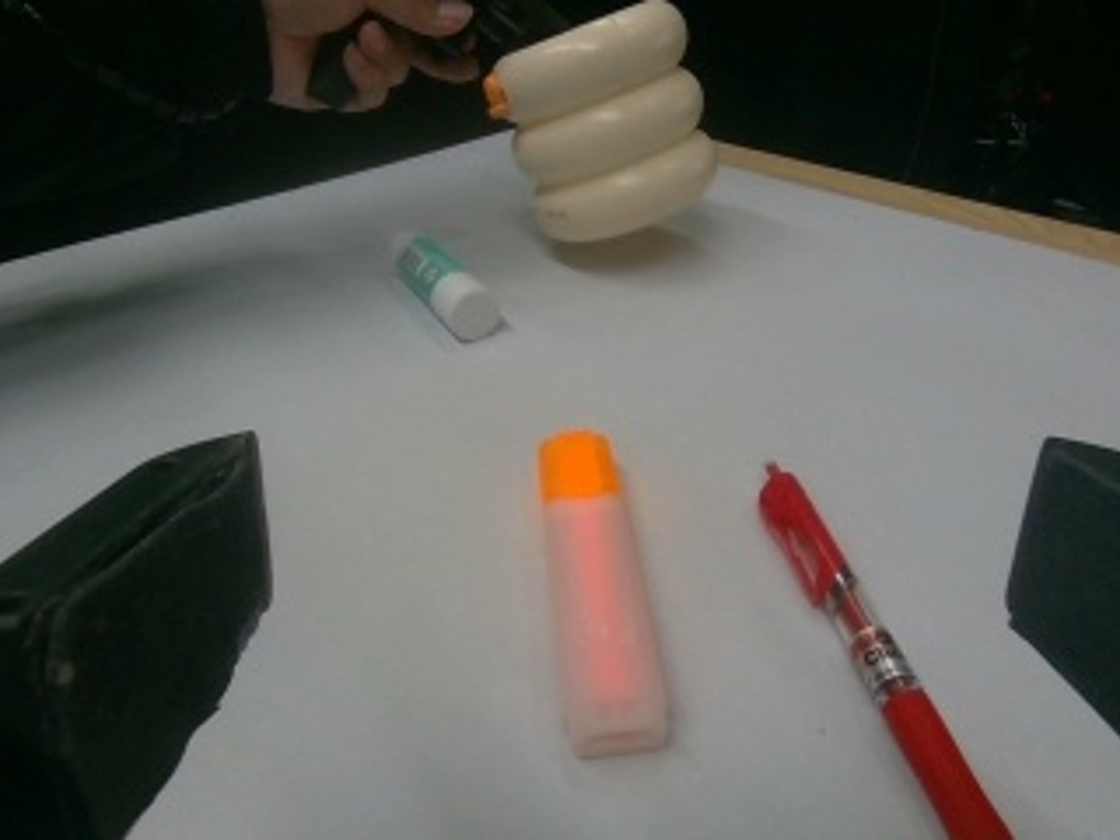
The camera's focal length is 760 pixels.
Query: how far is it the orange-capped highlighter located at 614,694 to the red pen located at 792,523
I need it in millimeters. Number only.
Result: 85
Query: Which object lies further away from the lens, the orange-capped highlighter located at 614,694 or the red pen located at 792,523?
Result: red pen
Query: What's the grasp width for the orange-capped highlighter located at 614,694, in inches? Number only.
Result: 1.0
